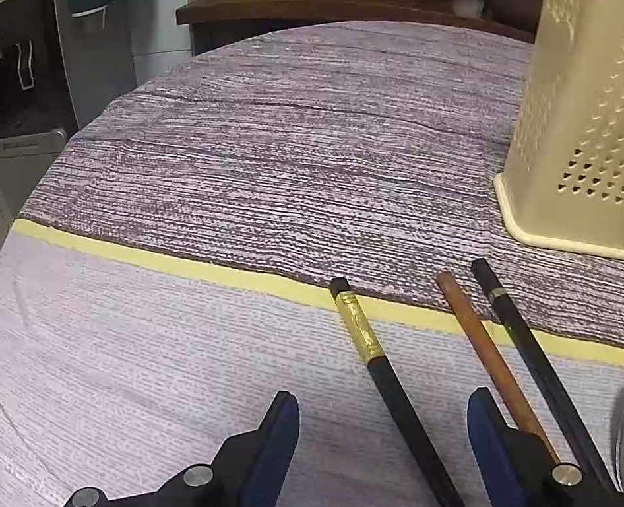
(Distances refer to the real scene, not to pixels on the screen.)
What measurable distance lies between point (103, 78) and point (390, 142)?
787mm

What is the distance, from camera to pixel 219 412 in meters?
0.135

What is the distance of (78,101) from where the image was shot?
69.1cm

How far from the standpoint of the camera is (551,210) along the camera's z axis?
174mm

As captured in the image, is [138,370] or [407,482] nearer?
[407,482]

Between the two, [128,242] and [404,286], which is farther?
[128,242]

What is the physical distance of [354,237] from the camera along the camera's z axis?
0.194 metres

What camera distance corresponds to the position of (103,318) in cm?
16.5

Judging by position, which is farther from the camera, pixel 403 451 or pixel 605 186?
pixel 605 186

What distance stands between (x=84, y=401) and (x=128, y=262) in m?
0.074

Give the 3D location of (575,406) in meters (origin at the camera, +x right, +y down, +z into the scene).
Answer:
(0.102, 0.059, 0.126)

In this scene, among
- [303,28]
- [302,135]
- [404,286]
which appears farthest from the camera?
[303,28]

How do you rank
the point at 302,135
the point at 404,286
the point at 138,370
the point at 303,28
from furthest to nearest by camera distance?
the point at 303,28
the point at 302,135
the point at 404,286
the point at 138,370

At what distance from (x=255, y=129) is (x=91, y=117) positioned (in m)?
0.691

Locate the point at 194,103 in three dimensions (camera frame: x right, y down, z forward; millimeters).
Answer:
(-100, -123, 309)

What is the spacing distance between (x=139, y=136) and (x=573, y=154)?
27.4cm

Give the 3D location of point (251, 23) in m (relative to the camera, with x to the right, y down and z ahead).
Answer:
(-0.140, -0.466, 0.724)

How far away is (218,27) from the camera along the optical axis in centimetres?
73.5

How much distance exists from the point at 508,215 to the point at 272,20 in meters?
0.714

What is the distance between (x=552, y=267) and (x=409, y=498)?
0.135 meters

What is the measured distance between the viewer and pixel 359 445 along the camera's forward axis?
0.125 metres

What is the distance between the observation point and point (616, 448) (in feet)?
0.358

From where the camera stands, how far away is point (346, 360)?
0.485ft
